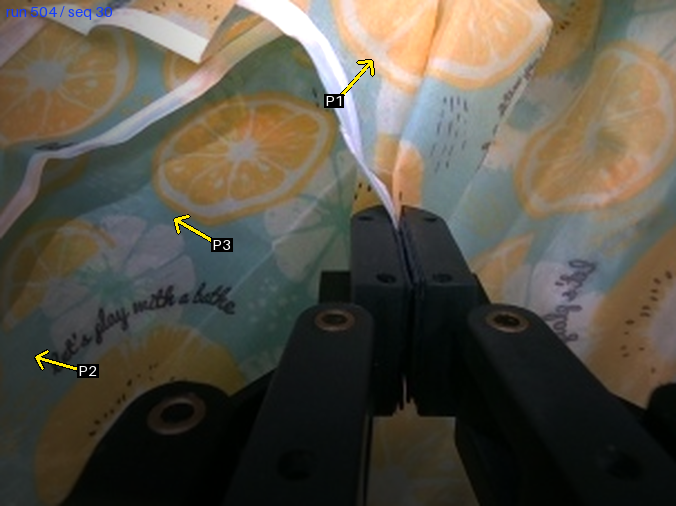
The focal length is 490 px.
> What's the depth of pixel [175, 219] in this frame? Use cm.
13.2 centimeters
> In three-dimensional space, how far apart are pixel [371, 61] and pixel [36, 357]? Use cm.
10.5 centimeters
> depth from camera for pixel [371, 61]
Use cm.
10.2 centimeters
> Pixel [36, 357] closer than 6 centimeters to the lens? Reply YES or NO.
NO
